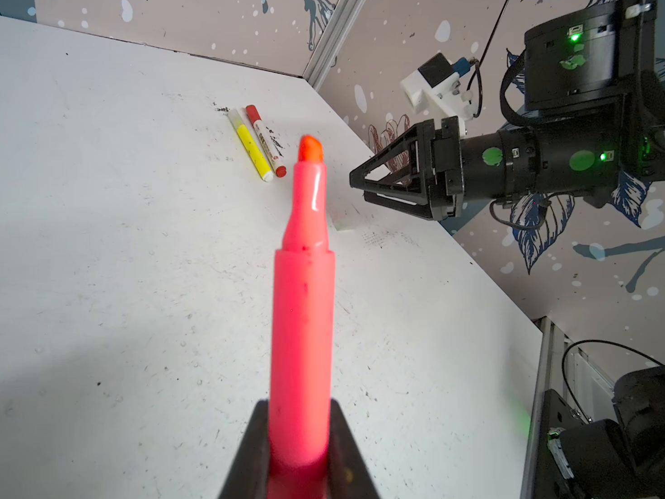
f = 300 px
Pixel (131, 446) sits 169 mm from the camera.
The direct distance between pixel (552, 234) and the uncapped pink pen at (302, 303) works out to 675 mm.
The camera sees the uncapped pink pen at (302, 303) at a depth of 64 mm.
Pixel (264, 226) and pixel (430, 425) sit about 254 mm from each other.
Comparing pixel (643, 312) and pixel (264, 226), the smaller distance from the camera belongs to pixel (264, 226).
